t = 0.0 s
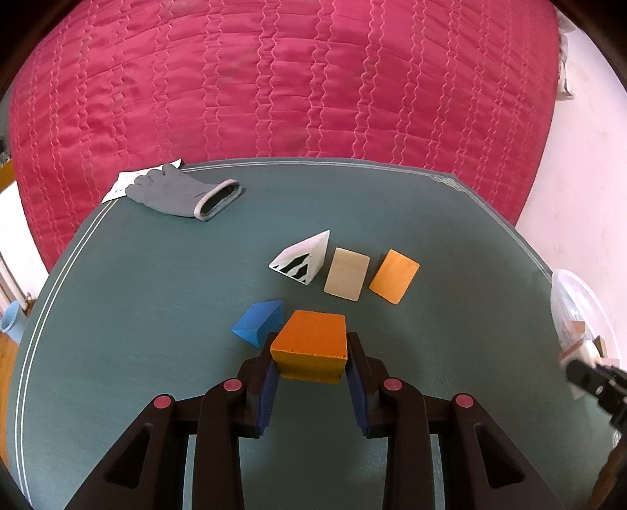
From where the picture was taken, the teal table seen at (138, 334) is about 149 millimeters away.
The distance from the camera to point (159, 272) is 197 millimeters.
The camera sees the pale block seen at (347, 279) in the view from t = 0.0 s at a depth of 197 millimeters.
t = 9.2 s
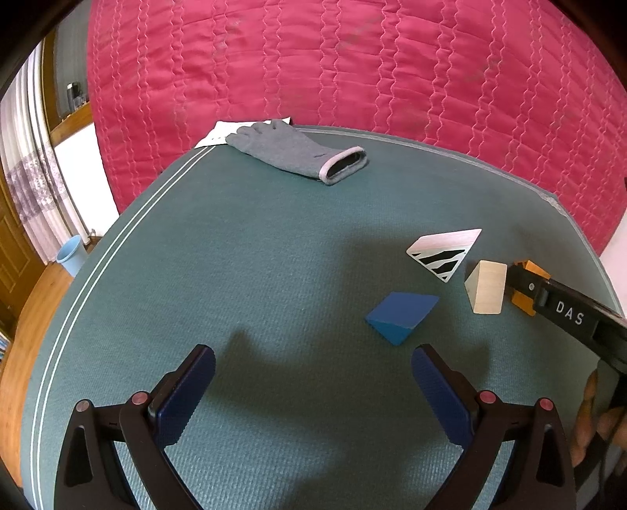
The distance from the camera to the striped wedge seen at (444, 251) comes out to 151 millimeters.
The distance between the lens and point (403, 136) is 374 millimeters.
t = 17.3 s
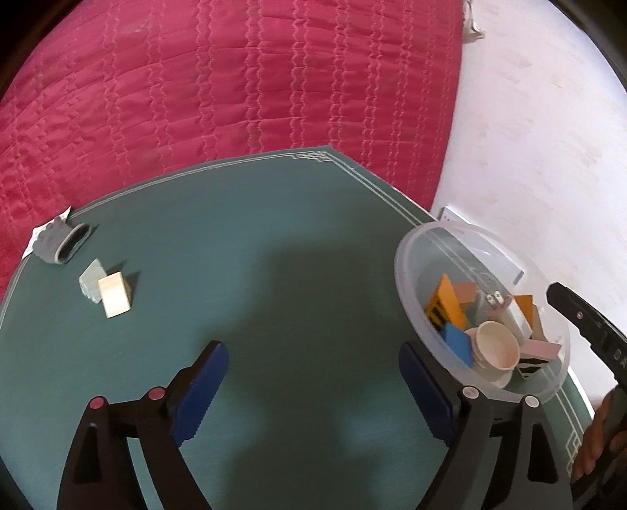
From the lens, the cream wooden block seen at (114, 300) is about 175 millimeters away.
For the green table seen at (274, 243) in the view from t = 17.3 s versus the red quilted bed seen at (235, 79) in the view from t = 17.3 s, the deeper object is the red quilted bed.
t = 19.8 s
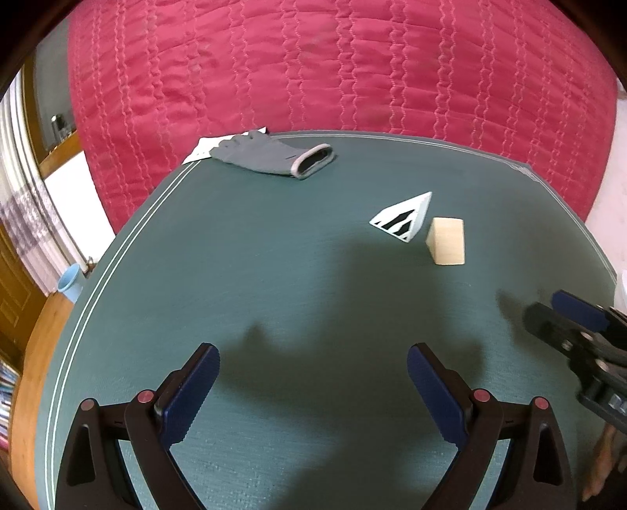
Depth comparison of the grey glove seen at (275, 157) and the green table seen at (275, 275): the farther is the grey glove.
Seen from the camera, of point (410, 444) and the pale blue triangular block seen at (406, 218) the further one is the pale blue triangular block seen at (406, 218).
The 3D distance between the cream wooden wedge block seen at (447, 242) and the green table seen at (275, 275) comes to 143 millimeters.
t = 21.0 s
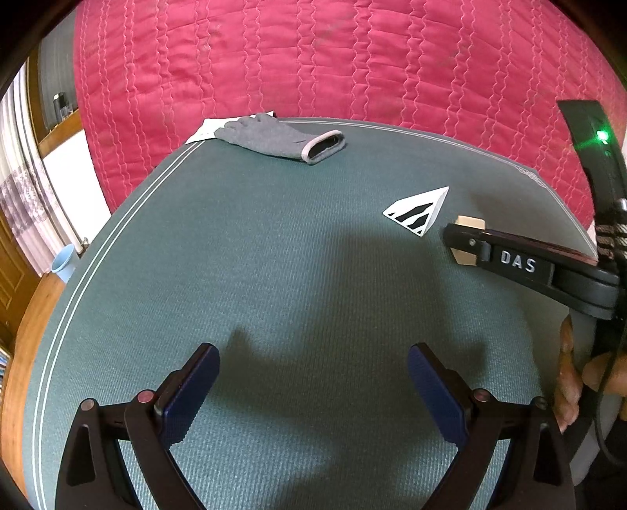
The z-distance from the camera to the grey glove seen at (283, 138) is 277 millimeters.
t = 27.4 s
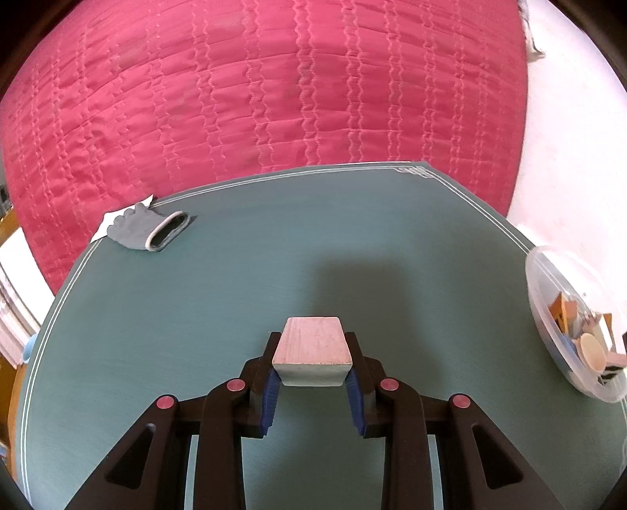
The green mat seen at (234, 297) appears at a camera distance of 221 millimeters.
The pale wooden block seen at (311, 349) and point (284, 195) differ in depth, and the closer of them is the pale wooden block seen at (311, 349).
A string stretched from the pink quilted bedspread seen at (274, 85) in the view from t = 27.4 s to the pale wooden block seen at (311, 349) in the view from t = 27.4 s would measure 486 millimeters.
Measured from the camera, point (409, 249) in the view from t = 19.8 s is 194 millimeters away.
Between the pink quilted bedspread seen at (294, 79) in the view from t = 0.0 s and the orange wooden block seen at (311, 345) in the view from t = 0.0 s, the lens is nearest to the orange wooden block.
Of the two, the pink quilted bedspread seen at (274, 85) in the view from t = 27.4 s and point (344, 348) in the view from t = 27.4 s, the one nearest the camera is point (344, 348) in the view from t = 27.4 s.
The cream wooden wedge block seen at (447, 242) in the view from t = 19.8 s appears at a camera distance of 179 millimeters.
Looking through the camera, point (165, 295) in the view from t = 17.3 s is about 199 millimeters away.
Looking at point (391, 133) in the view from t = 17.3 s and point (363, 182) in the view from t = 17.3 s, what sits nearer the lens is point (363, 182) in the view from t = 17.3 s.
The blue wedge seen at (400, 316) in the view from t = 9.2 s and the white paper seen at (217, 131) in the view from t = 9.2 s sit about 415 millimeters from each other.
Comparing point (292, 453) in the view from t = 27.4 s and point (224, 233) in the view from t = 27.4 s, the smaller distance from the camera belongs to point (292, 453) in the view from t = 27.4 s.
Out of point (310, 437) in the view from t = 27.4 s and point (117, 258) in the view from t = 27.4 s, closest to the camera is point (310, 437) in the view from t = 27.4 s.
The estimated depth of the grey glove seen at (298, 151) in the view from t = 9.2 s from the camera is 258 millimeters.
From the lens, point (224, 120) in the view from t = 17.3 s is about 403 millimeters away.
